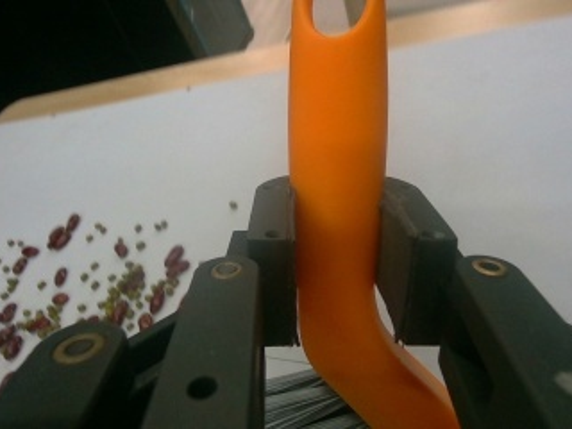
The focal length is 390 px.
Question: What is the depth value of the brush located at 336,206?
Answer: The depth is 0.085 m.

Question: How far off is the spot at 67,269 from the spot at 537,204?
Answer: I get 0.303 m.

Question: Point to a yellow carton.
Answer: I can't find the yellow carton in this picture.

